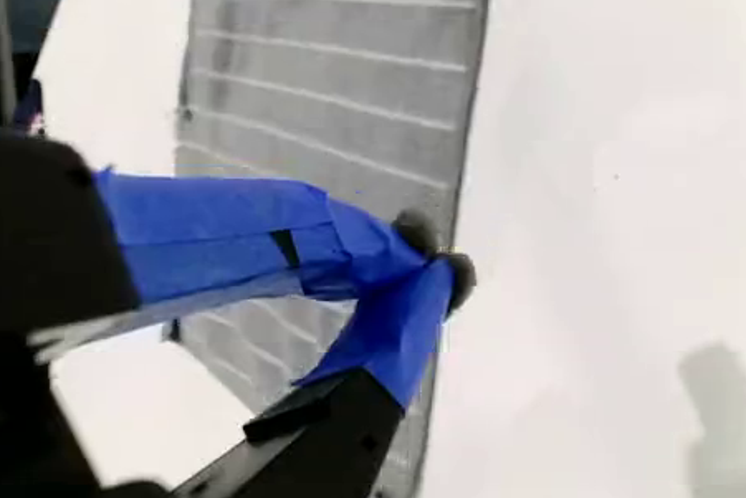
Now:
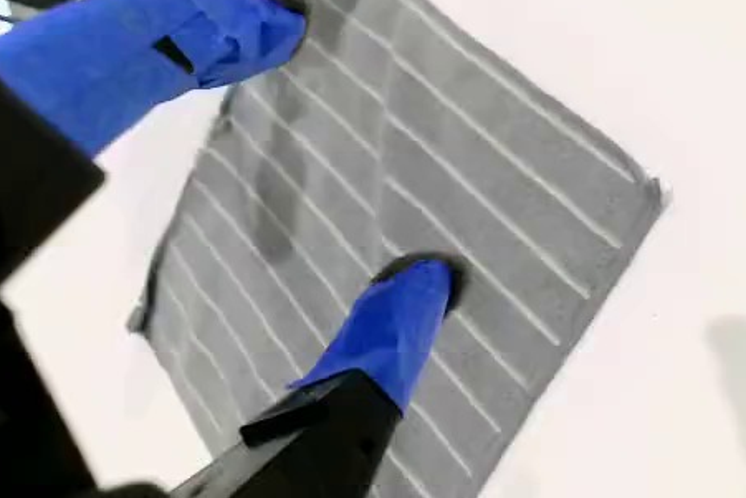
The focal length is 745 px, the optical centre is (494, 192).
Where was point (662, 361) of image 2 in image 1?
out of view
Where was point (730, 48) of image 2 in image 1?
out of view
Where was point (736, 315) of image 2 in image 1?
out of view
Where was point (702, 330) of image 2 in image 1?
out of view
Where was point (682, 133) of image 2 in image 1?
out of view
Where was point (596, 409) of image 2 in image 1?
out of view
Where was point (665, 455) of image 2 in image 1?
out of view
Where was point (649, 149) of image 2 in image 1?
out of view
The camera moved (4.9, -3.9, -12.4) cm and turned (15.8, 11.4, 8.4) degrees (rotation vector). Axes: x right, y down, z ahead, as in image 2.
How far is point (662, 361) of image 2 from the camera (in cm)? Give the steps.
Match in image 1: out of view, so can't triangulate
Estimated depth: about 27.4 cm
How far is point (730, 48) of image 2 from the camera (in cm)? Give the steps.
Match in image 1: out of view, so can't triangulate
Estimated depth: about 27.0 cm
